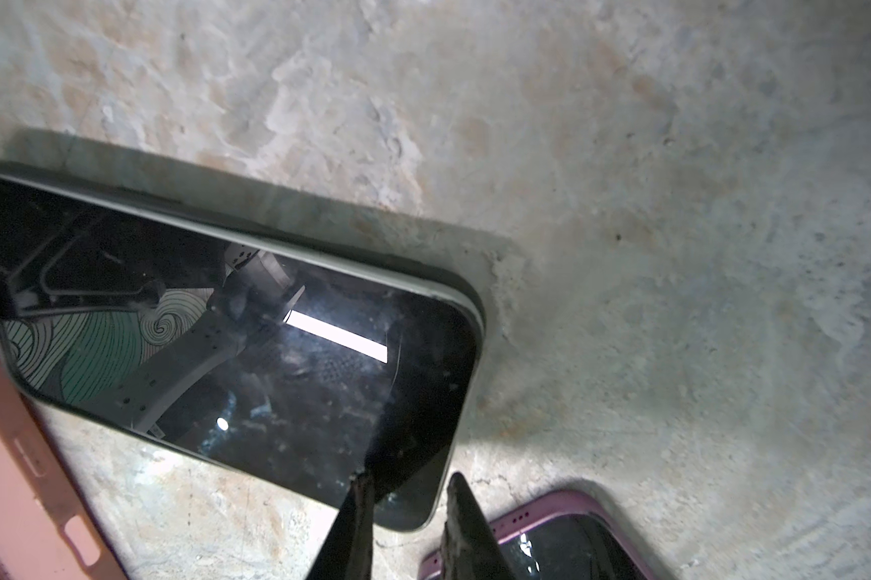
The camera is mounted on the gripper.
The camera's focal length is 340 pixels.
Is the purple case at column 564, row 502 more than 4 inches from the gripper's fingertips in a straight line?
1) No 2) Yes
1)

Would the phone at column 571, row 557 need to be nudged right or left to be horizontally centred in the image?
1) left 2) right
1)

